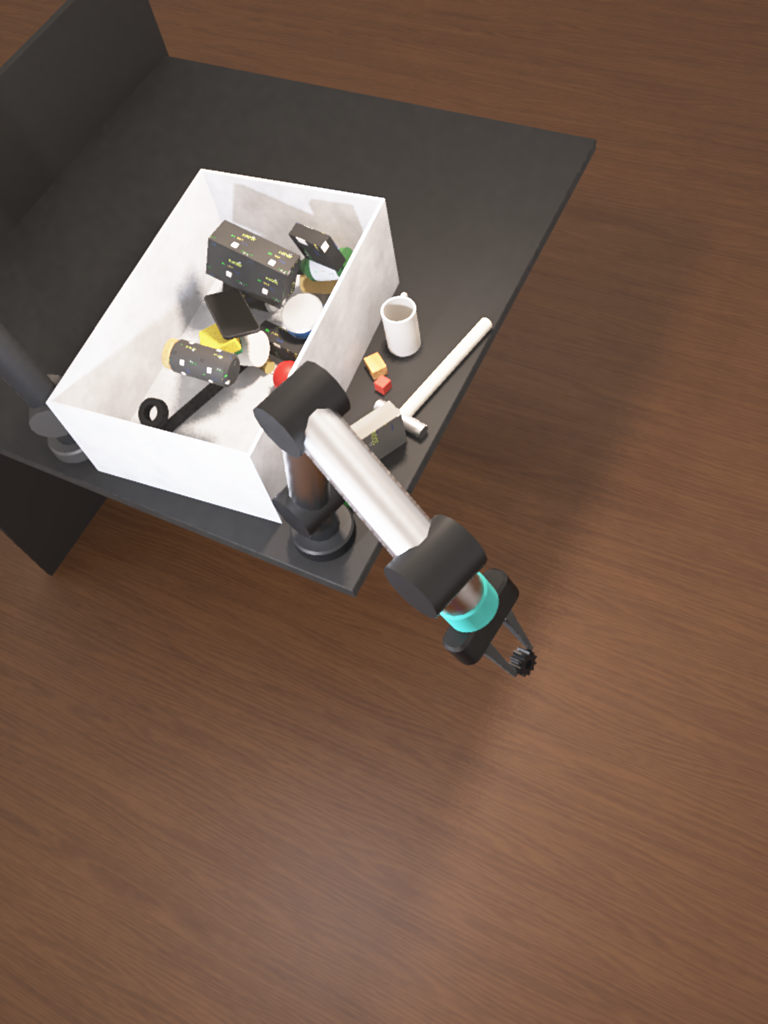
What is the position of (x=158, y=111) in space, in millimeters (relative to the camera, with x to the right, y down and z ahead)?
(-573, -1017, 2279)

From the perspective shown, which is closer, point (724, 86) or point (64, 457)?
point (64, 457)

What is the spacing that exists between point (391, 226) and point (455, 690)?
116.5cm

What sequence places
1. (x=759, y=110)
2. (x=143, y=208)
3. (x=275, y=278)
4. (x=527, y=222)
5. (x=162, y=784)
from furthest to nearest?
(x=759, y=110), (x=162, y=784), (x=143, y=208), (x=527, y=222), (x=275, y=278)

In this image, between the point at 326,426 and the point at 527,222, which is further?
the point at 527,222

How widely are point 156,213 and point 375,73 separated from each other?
1982mm

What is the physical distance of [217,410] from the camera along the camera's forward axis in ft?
5.80

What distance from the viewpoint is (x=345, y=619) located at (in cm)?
248.1

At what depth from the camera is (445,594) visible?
1.07 meters

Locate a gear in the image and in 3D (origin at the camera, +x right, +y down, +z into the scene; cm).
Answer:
[523, 661], at (19.9, 21.3, 128.2)

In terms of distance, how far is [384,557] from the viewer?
8.398 feet

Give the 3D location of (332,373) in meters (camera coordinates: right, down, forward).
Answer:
(-0.096, -0.257, 1.665)

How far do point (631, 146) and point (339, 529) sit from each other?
2370mm

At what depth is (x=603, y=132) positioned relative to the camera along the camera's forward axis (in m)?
3.30

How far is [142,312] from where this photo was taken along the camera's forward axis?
1733 mm

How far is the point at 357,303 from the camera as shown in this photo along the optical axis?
1692mm

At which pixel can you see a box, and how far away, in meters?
(317, 246), 1.659 meters

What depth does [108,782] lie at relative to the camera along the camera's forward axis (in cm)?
234.6

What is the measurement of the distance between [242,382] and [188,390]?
0.11 metres
